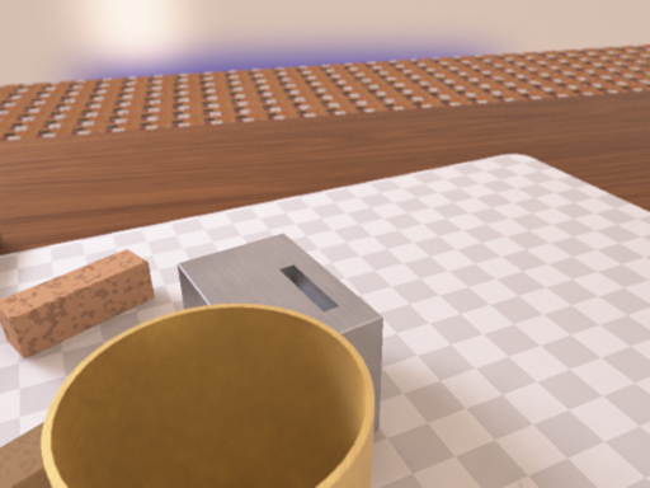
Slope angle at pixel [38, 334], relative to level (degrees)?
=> 90 deg
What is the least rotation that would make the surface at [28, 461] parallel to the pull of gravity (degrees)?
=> 90 deg
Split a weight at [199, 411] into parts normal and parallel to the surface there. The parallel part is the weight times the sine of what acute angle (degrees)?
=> 88 deg
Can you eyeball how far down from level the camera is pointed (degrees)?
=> 29 deg
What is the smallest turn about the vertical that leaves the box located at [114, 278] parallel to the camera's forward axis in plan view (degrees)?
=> 45 deg
